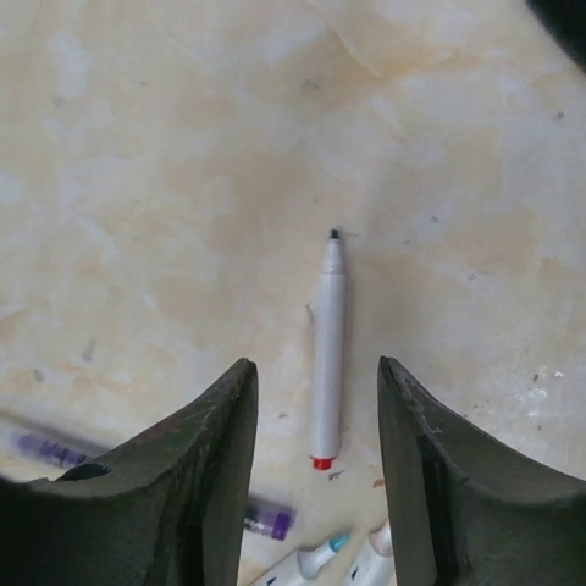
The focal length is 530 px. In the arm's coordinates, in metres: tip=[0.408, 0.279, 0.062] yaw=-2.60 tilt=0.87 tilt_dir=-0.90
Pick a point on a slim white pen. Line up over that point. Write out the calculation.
Slim white pen: pixel (330, 318)
Going straight down, the gripper lands at: (338, 351)
Gap right in the image ~ -0.003 m
Gap up in the image ~ 0.012 m
Image right, in the arm's axes = (cos(yaw), sin(yaw)) = (cos(-2.60), sin(-2.60)) = (-0.857, -0.516)
Image up, in the arm's axes = (-sin(yaw), cos(yaw)) = (0.516, -0.857)
Move = gap right * image right + gap up * image up = -0.003 * (-0.857, -0.516) + 0.012 * (0.516, -0.857) = (0.009, -0.009) m
Target = tip + move = (0.408, 0.279) + (0.009, -0.009) = (0.417, 0.270) m
Distance to move = sqrt(0.009**2 + (-0.009)**2) = 0.013 m
Lined up before the move (within 0.02 m)? 0.013 < 0.02, so yes
